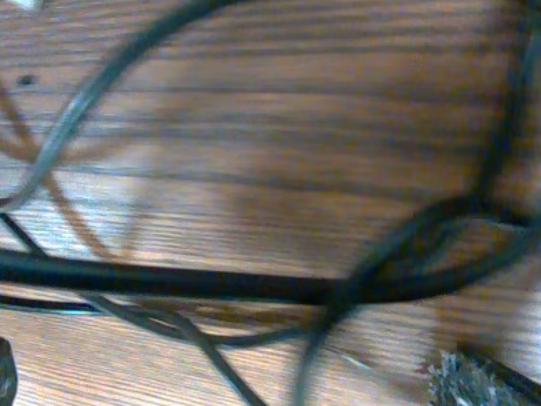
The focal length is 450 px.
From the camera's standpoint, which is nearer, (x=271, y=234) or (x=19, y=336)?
(x=271, y=234)

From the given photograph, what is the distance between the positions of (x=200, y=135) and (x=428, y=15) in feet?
0.171

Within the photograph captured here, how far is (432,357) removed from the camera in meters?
0.102

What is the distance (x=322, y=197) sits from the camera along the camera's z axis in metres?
0.098

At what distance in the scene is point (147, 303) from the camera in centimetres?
12.2

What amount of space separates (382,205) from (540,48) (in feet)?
0.126

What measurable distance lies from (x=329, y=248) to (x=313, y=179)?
16 mm

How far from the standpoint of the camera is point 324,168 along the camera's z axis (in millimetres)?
96

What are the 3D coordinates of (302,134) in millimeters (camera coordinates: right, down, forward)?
(6, -15, 95)

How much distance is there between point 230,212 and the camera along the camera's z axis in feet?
0.348

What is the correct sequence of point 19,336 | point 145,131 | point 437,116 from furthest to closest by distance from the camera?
point 19,336
point 145,131
point 437,116

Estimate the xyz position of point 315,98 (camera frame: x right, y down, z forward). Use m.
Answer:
(0.009, -0.021, 0.092)

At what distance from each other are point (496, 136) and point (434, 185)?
0.045 ft

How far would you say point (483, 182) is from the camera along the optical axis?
8.7 cm

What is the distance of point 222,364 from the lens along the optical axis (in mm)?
120

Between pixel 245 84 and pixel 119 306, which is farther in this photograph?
pixel 119 306

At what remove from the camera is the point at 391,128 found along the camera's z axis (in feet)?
0.294

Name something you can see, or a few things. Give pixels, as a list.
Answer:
- crossed strands (141,278)
